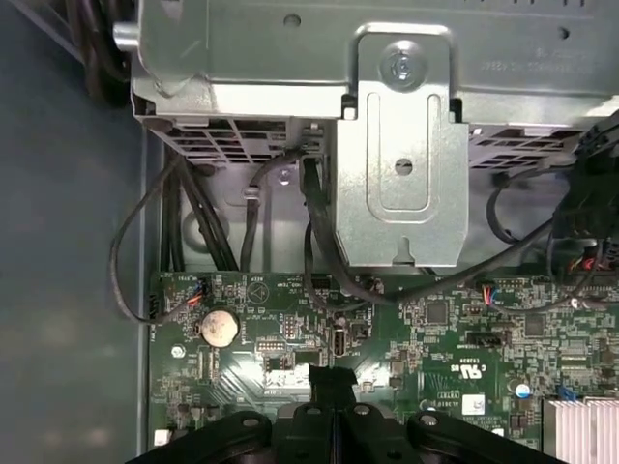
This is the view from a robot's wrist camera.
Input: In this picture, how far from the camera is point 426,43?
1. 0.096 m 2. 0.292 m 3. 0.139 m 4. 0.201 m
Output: 3.
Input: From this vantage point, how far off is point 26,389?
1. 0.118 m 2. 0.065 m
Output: 1.
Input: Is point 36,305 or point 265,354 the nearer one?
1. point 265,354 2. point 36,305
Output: 2.
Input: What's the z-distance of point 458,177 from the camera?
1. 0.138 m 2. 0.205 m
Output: 1.
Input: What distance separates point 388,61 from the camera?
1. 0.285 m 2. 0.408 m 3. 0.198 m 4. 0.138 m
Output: 4.
